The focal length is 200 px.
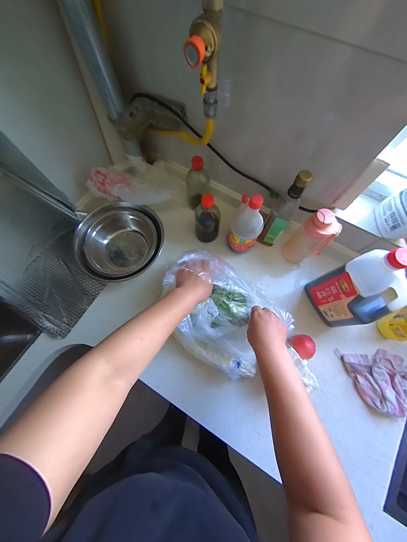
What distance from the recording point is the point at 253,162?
541 millimetres

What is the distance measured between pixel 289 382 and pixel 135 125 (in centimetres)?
68.2

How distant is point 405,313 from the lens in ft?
1.689

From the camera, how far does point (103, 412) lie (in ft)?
0.797

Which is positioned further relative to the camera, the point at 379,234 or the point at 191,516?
the point at 379,234

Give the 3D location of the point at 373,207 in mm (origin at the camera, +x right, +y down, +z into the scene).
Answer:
(460, -173, 540)

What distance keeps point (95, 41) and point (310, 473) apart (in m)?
0.787

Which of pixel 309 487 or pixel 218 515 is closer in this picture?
pixel 218 515

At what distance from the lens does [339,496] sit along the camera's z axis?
0.807ft

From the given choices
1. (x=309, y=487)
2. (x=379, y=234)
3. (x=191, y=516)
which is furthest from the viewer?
(x=379, y=234)

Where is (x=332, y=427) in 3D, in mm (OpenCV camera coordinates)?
(320, 389, 493)

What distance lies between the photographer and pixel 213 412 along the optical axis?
1.650ft

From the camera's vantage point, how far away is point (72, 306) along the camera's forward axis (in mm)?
590

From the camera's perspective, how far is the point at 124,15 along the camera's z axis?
1.353ft

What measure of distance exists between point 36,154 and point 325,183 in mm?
719

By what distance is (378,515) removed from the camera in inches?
17.22

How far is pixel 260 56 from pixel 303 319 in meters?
0.632

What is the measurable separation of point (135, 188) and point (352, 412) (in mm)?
836

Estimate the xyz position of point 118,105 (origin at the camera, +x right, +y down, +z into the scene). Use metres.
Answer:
(-0.202, -0.394, 0.474)

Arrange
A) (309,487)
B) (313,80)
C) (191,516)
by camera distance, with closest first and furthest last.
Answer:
(191,516)
(309,487)
(313,80)

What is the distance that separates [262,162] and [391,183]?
320 millimetres

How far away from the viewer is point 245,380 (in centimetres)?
51.7

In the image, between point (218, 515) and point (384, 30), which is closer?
point (218, 515)
